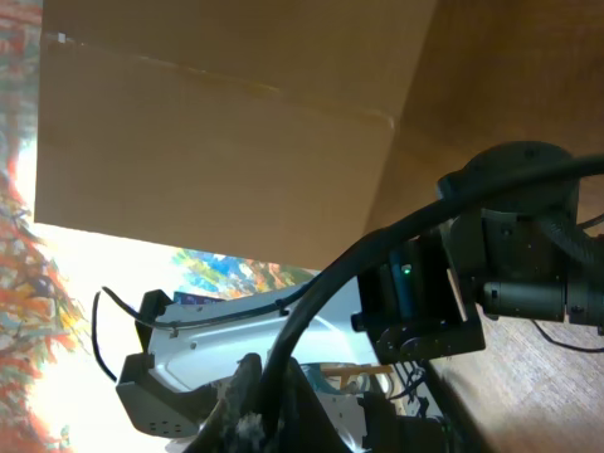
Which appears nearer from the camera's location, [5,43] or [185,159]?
[185,159]

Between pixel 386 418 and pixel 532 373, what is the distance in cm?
17.2

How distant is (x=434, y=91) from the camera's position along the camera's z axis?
784mm

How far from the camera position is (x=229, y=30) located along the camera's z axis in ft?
2.660

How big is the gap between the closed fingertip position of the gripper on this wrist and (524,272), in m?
0.202

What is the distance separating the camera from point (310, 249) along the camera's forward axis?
3.336ft

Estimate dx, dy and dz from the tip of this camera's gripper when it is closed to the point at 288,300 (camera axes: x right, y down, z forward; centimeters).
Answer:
(-0.4, 2.3, 22.6)

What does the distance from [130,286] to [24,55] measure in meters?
1.472

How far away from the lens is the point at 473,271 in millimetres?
254

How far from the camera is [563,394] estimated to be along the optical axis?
1.392ft

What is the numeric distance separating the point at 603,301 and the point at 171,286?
8.207ft

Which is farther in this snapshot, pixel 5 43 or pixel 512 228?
pixel 5 43

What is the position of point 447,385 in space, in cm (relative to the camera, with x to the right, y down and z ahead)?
(20.9, 23.0, 60.3)

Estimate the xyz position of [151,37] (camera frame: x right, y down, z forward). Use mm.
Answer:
(-304, -383, 803)

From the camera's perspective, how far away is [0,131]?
227.1cm

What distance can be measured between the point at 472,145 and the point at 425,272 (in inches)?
16.47

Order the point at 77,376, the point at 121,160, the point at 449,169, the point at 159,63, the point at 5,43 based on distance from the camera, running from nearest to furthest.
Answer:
the point at 449,169 → the point at 159,63 → the point at 121,160 → the point at 5,43 → the point at 77,376

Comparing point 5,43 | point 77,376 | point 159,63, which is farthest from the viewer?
point 77,376

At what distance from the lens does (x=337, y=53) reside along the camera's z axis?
0.846 meters

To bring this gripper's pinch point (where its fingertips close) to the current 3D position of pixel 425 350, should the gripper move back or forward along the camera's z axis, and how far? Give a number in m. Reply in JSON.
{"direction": "forward", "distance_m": 0.185}

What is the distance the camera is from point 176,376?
0.325 meters

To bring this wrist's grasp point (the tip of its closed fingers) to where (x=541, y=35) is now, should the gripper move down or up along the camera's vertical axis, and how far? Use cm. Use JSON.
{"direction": "up", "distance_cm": 27.8}

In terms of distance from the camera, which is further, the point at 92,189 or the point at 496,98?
the point at 92,189

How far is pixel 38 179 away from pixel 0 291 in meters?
2.067

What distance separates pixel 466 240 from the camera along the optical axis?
0.786ft

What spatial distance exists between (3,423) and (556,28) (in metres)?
3.518

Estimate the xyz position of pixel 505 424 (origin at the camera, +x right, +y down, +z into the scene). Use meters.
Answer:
(0.236, 0.231, 0.489)
